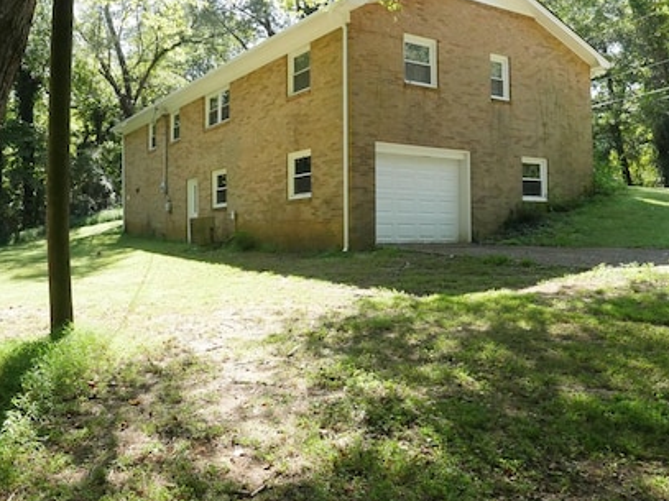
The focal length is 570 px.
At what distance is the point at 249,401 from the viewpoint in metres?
3.66

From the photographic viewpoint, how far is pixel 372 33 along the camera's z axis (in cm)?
1213

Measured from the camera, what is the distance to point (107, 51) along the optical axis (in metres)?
26.4

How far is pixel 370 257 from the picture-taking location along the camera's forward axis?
10.7 m

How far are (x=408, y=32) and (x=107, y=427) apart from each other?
11557mm

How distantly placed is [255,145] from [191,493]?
12.8 metres

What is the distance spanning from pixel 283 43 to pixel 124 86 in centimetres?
1901

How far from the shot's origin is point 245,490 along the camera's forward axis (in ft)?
9.01

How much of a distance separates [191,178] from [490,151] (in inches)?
362

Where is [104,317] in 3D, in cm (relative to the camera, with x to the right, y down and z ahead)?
(-253, 74, 608)

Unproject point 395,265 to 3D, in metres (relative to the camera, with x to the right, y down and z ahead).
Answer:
(0.99, 0.24, 9.65)

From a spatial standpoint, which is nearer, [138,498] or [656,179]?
[138,498]

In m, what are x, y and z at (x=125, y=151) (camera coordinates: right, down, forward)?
(-8.82, -4.17, 23.32)

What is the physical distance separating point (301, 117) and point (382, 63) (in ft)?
7.09

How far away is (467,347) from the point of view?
4.58 meters

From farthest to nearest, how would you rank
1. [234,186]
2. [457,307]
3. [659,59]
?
[659,59]
[234,186]
[457,307]

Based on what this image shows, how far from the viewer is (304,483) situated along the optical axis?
277 cm

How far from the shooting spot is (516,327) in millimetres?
5074

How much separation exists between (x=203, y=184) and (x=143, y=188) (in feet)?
16.9

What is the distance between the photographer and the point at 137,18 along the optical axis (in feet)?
27.7

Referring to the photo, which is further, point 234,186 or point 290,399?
point 234,186

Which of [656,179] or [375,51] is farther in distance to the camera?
[656,179]

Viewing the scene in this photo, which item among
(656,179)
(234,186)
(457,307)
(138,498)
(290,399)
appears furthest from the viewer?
(656,179)
